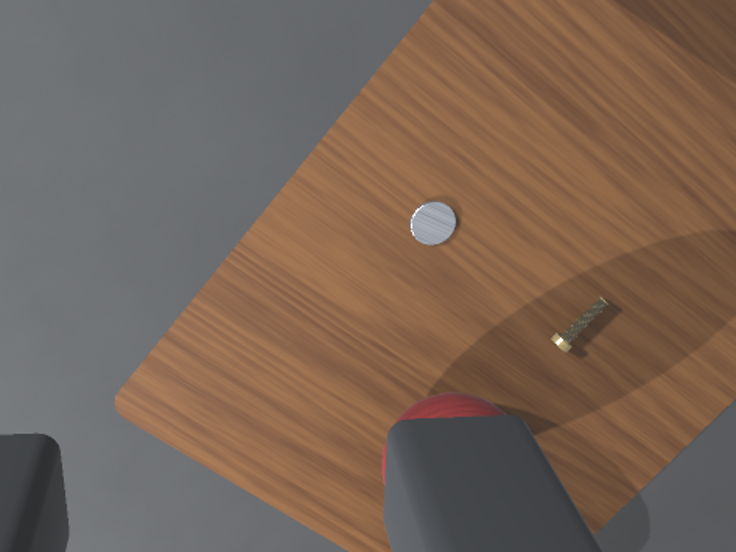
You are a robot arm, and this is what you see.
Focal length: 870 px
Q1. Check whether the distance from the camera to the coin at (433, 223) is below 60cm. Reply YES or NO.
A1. YES

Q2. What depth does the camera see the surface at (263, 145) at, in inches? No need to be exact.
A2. Maybe 14in.

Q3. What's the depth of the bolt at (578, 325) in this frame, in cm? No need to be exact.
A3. About 42cm from the camera.

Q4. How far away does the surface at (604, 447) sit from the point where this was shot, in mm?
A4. 459mm from the camera.

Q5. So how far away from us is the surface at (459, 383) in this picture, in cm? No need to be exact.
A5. 43cm, roughly.

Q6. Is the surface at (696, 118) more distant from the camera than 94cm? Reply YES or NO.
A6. NO

